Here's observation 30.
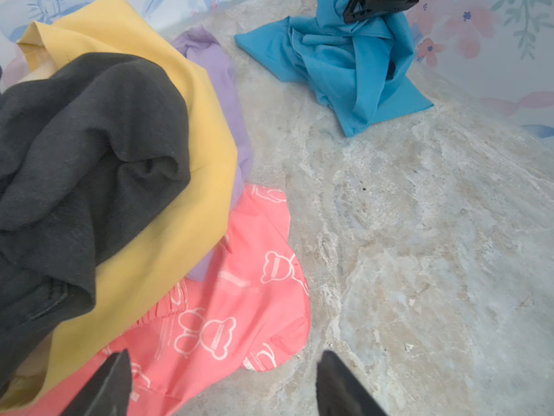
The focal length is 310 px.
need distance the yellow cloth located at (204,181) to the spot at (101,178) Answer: 0.082 m
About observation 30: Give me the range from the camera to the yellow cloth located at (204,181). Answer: 0.255 m
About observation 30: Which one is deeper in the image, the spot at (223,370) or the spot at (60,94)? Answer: the spot at (223,370)
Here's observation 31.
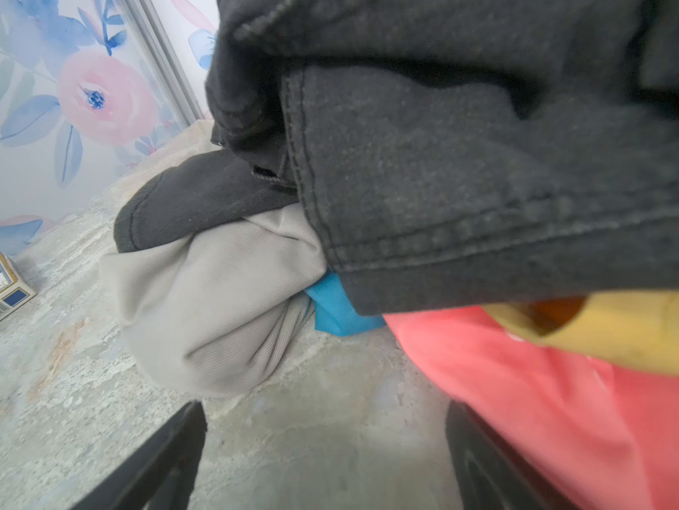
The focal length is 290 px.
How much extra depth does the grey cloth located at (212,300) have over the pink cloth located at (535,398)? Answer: 0.041 m
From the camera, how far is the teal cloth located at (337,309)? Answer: 0.151 m
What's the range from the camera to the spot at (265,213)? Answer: 0.158 m
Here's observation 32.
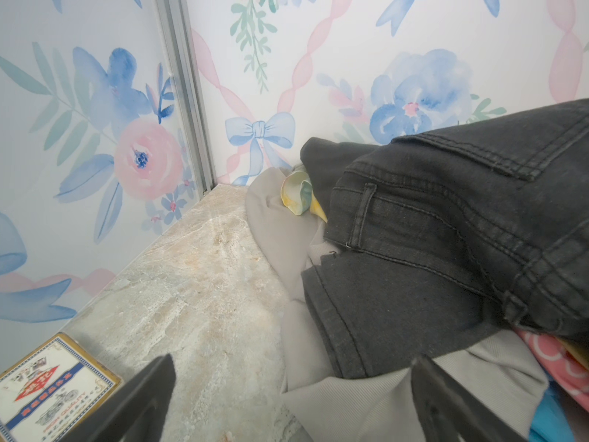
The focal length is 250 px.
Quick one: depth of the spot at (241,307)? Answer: 0.256 m
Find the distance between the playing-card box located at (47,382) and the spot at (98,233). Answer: 0.195 m
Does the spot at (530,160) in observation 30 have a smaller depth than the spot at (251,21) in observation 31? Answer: nope
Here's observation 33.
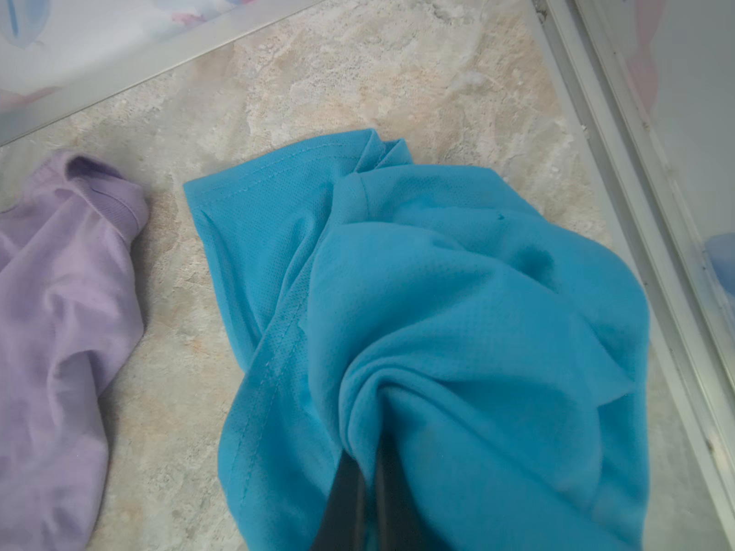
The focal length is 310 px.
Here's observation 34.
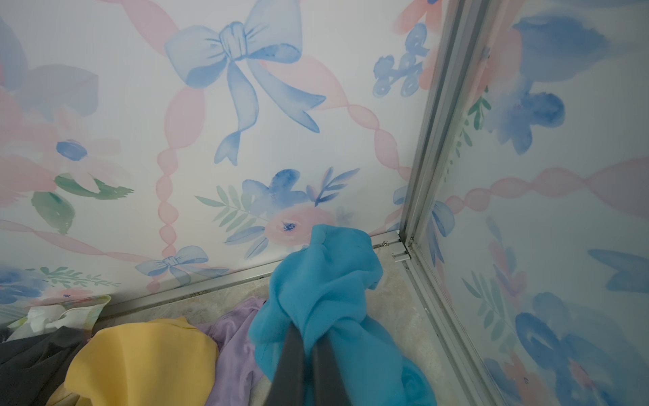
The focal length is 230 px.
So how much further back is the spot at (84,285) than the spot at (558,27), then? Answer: 0.286 m
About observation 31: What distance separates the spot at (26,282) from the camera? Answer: 0.244 m
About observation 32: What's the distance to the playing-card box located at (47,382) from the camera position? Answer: 0.179 m
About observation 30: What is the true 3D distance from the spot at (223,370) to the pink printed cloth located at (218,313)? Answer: 0.041 m
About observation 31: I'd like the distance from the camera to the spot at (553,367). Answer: 0.102 m
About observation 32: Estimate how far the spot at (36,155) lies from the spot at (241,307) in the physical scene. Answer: 0.258 m
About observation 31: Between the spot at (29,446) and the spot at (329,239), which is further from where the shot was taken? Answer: the spot at (29,446)
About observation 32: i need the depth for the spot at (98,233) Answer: 0.329 m
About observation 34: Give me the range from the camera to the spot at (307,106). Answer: 0.296 m
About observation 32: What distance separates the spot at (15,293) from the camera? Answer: 0.245 m
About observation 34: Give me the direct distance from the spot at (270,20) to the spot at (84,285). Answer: 0.588 m
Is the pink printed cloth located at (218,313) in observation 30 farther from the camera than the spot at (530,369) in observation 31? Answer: yep
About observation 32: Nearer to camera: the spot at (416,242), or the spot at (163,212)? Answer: the spot at (416,242)
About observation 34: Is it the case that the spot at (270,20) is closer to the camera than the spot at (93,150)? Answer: yep
